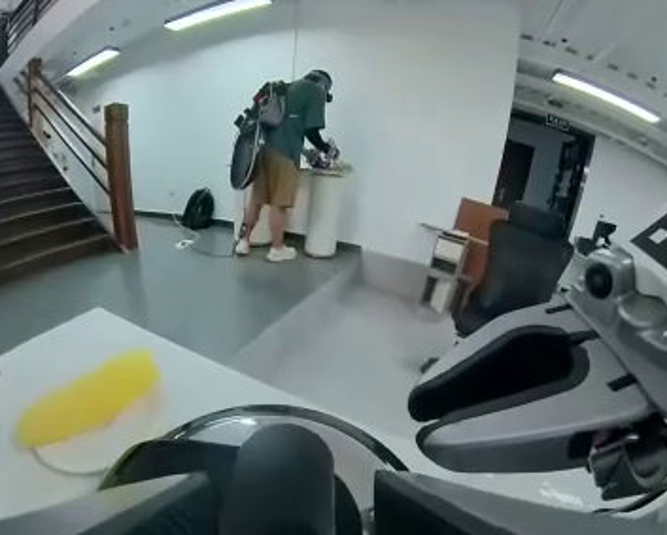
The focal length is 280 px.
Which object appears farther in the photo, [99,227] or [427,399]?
[99,227]

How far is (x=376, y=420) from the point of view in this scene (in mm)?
1247

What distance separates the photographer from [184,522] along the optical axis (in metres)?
0.05

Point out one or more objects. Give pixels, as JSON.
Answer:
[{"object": "black handle", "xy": [282, 488]}]

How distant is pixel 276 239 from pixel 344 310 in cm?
79.4

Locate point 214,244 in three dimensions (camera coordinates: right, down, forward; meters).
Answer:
(-1.102, -0.243, 2.571)

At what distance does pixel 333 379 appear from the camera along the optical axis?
1.48m

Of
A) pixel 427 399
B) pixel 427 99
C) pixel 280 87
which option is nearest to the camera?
pixel 427 399

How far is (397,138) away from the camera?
2545 millimetres

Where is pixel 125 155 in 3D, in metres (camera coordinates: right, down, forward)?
(-1.684, -1.031, 2.044)

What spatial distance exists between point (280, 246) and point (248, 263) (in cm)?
30.9

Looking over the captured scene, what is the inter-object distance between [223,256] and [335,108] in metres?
1.70

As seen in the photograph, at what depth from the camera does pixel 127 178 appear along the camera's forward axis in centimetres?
209.8

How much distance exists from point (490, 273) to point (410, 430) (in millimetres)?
1050

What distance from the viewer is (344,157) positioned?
2.71m

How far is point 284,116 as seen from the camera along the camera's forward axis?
6.656 feet

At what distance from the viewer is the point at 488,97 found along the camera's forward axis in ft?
7.37

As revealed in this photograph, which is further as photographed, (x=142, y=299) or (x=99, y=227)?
(x=99, y=227)
